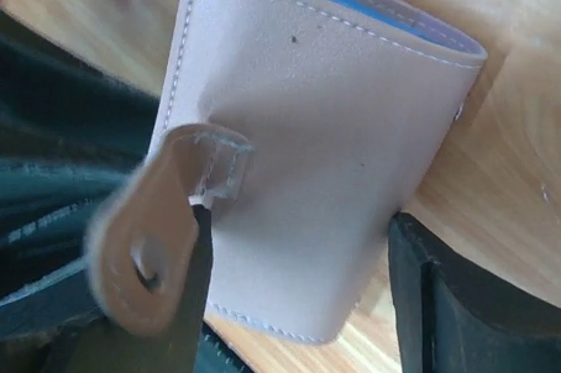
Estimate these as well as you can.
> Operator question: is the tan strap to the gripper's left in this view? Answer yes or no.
yes
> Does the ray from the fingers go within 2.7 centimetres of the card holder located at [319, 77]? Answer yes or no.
no
